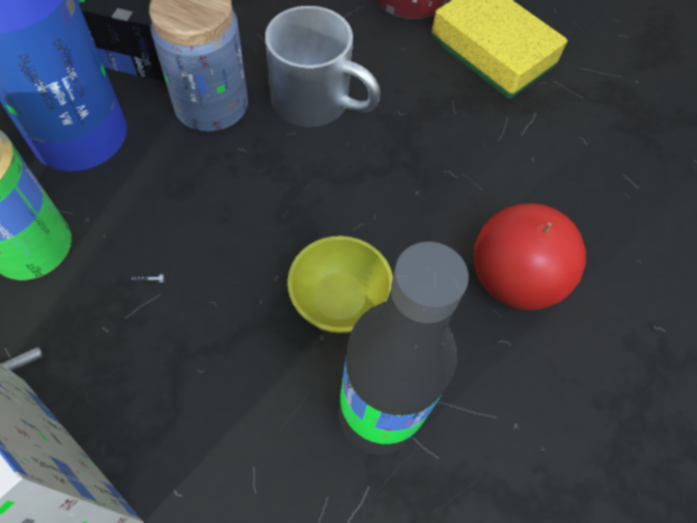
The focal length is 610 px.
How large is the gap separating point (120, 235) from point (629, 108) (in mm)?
500

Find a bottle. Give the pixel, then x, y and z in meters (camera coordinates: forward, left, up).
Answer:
[402, 351], at (0.289, -0.026, -0.043)

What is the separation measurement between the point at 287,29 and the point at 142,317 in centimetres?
29.2

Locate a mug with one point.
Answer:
[318,83]

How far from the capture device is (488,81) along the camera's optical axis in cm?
61.4

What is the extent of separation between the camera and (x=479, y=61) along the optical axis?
23.90 inches

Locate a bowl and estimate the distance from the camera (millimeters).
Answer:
(338, 282), 498 millimeters

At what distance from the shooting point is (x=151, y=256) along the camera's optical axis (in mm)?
505

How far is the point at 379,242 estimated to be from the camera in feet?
1.715

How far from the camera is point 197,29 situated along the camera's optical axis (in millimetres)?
468

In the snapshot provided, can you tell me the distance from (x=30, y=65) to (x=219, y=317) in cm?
23.1

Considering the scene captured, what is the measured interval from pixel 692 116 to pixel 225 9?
45.9 cm

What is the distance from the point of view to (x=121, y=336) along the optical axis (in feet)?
1.544

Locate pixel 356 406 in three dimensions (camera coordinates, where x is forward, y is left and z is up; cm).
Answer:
(36.0, -0.4, -8.6)

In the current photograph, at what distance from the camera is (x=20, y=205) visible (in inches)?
16.61

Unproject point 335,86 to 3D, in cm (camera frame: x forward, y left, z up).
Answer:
(54.4, 1.2, 15.7)

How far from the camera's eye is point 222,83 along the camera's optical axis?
0.519 metres
